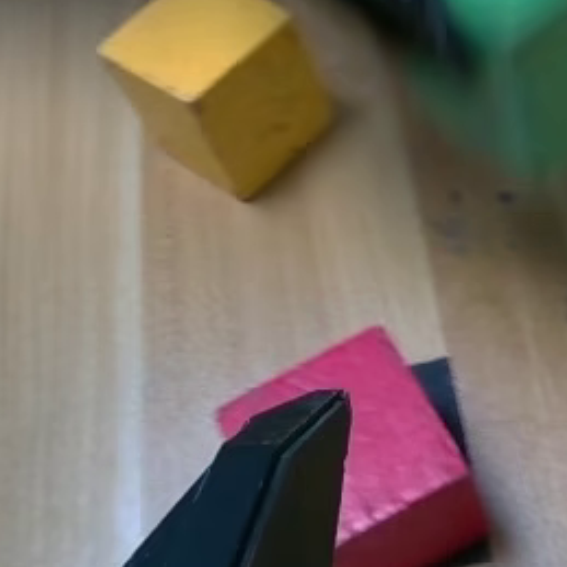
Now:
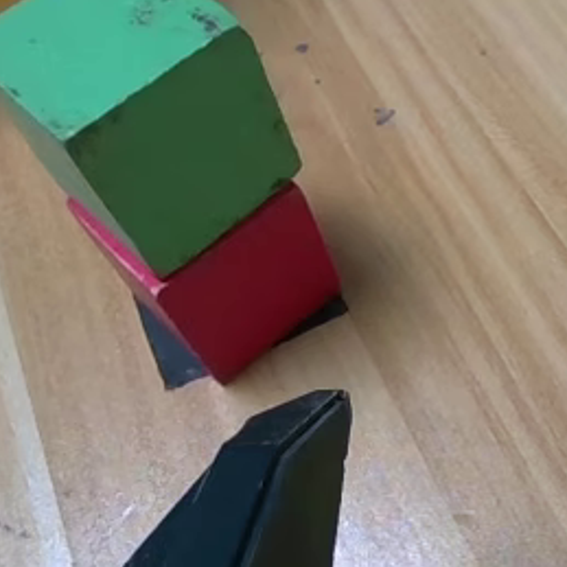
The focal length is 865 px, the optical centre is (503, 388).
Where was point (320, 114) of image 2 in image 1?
[508, 293]
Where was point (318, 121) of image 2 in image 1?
[504, 301]
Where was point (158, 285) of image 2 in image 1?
hidden
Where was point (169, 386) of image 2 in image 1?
out of view
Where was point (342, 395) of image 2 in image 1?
on the gripper
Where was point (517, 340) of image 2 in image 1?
out of view
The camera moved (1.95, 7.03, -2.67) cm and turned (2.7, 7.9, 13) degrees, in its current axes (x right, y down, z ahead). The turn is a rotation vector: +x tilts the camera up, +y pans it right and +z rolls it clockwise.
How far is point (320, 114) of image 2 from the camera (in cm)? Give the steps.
Match in image 1: (508, 293)
Lens distortion: small
Corrected for the turn = (508, 293) rotated by (-2.7, -7.9, -13) degrees = (372, 348)
Parallax in y = 348 − 114 = 234 px
Pixels from centre = 348 − 388 = -40 px
Depth = (focal length × move down − pixels from centre × move ahead) ÷ parallax = (865 × 7.03 − (-40) × (-2.67)) ÷ 234 = (6080.95 − 106.8) ÷ 234 = 5974.15 ÷ 234 = 25.5 cm
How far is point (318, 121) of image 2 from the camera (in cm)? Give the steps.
Match in image 1: (504, 301)
Lens distortion: small
Corrected for the turn = (504, 301) rotated by (-2.7, -7.9, -13) degrees = (370, 357)
Parallax in y = 357 − 121 = 236 px
Pixels from centre = 357 − 388 = -31 px
Depth = (focal length × move down − pixels from centre × move ahead) ÷ parallax = (865 × 7.03 − (-31) × (-2.67)) ÷ 236 = (6080.95 − 82.77) ÷ 236 = 5998.18 ÷ 236 = 25.4 cm
